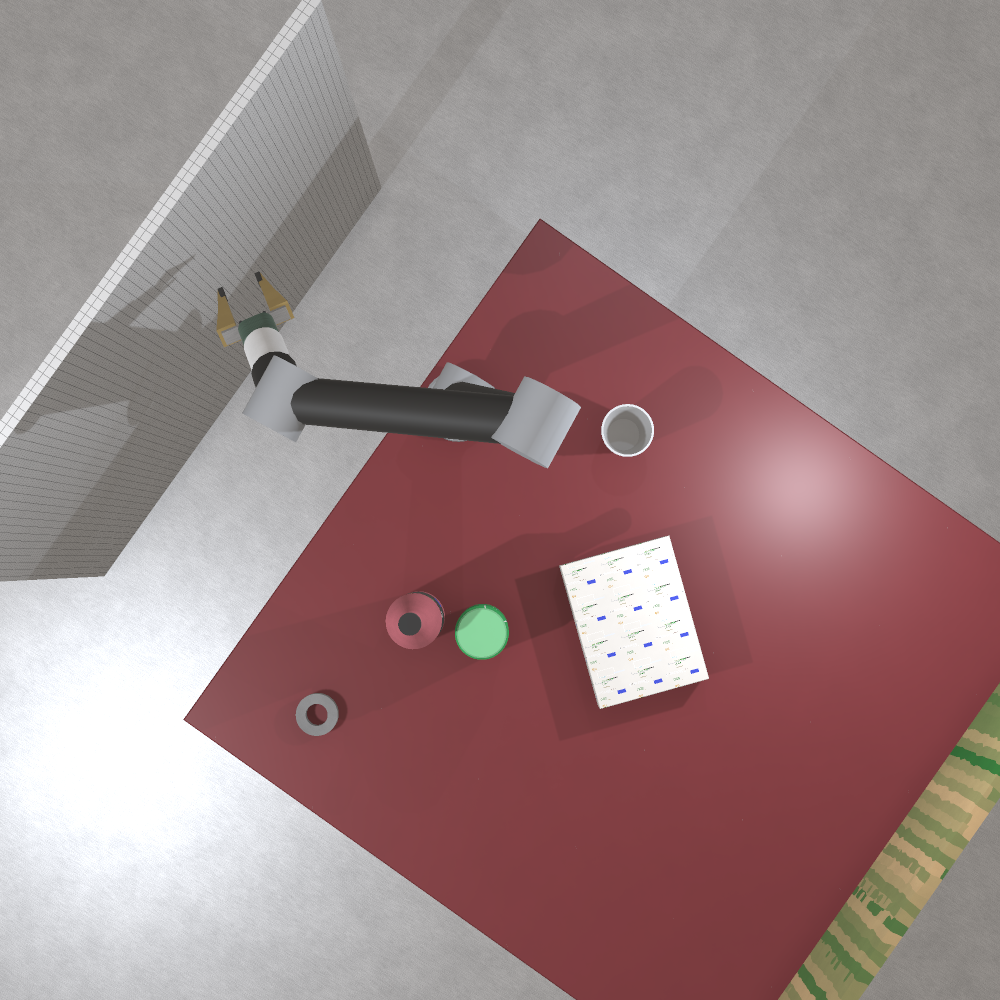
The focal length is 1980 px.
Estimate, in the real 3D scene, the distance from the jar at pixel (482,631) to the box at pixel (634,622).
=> 0.23 metres
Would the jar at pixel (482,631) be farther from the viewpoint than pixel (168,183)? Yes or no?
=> no
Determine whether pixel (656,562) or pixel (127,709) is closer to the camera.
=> pixel (656,562)
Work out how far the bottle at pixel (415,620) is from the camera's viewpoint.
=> 2.59 metres
